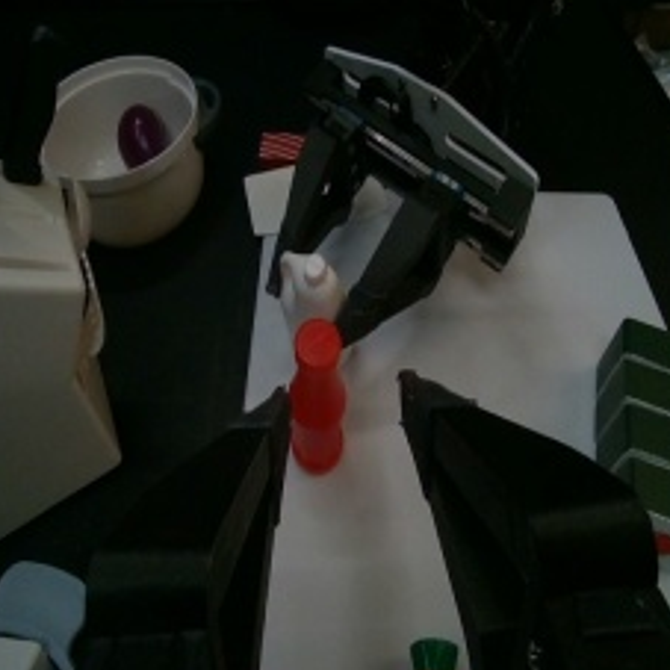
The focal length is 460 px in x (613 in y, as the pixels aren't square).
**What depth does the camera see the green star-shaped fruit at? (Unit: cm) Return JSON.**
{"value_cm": null}

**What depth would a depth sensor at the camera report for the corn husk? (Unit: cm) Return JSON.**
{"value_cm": null}

**Where in the image do you see the red bottle, and how far from the camera (in cm)? Return JSON.**
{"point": [320, 408], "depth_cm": 20.7}

